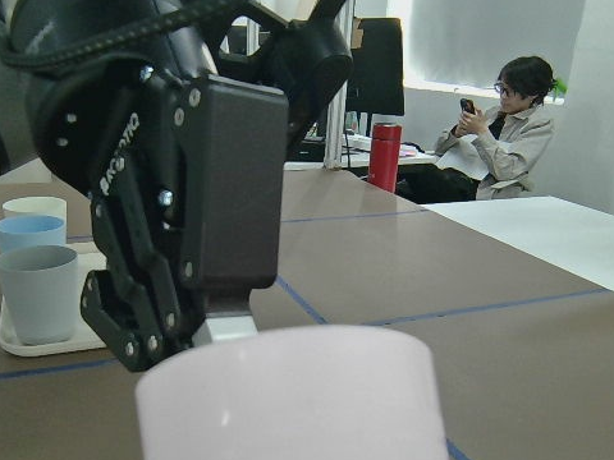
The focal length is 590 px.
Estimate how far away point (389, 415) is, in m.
0.113
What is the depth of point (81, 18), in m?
0.214
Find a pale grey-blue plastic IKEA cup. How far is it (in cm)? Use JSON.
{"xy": [39, 279], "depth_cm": 54.7}
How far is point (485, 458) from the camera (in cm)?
44.4
